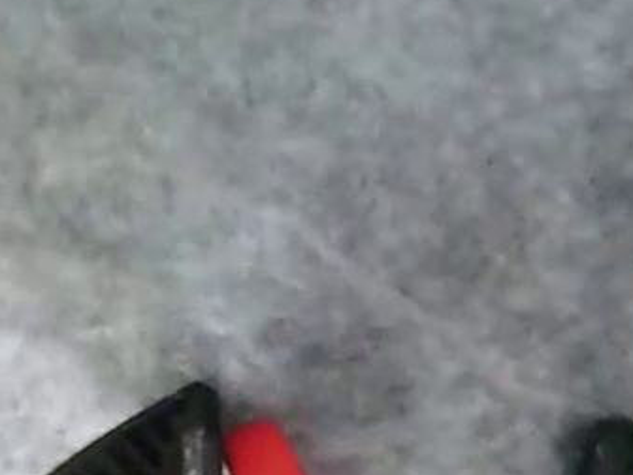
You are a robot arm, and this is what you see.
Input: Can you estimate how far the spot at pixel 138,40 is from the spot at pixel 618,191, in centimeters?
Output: 5.8 cm.
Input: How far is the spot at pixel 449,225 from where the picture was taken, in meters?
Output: 0.103 m.
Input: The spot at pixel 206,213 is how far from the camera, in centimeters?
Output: 10.2 cm.
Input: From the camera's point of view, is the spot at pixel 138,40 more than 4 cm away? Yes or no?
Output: Yes.
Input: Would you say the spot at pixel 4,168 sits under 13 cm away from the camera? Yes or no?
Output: Yes.
